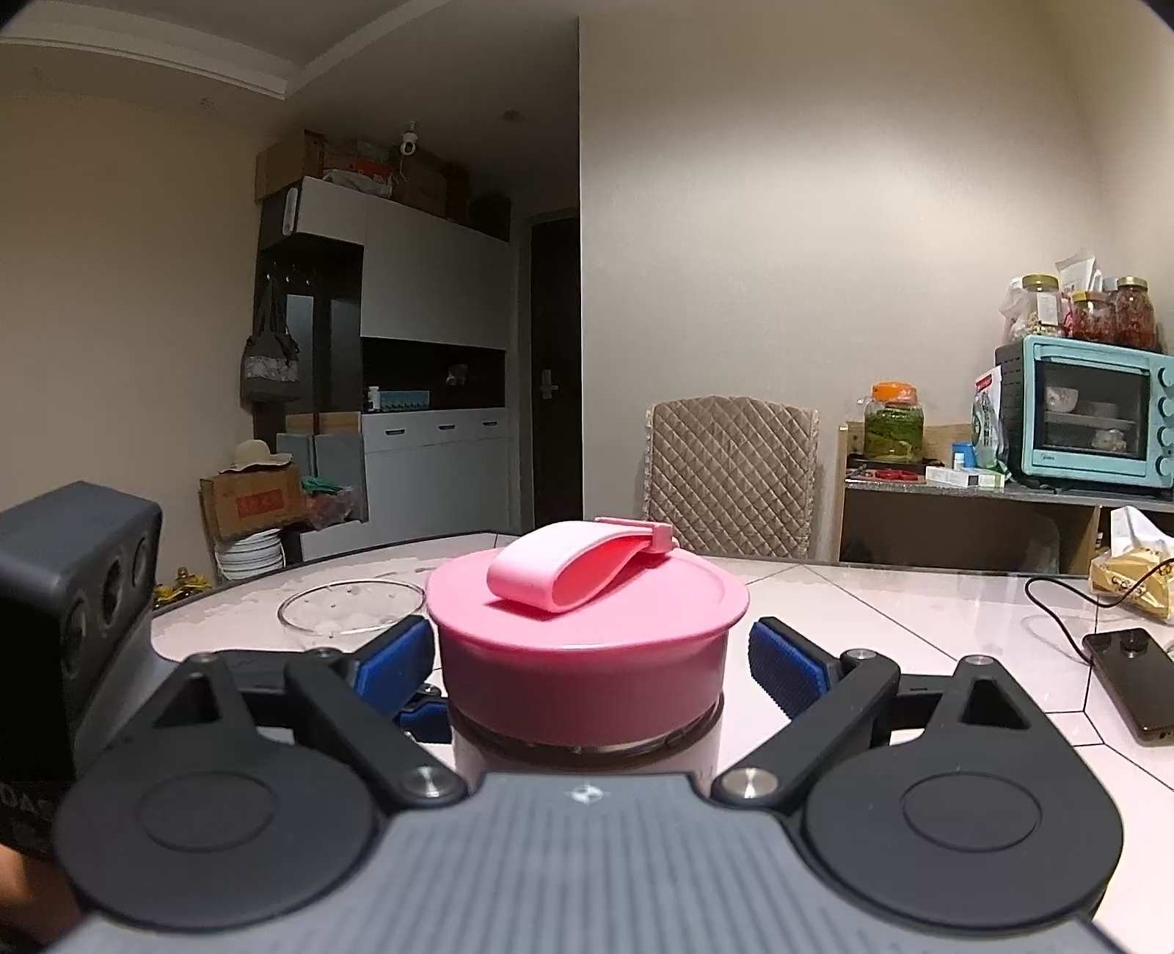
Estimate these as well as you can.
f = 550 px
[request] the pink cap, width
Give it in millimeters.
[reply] 62
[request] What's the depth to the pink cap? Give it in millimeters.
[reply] 107
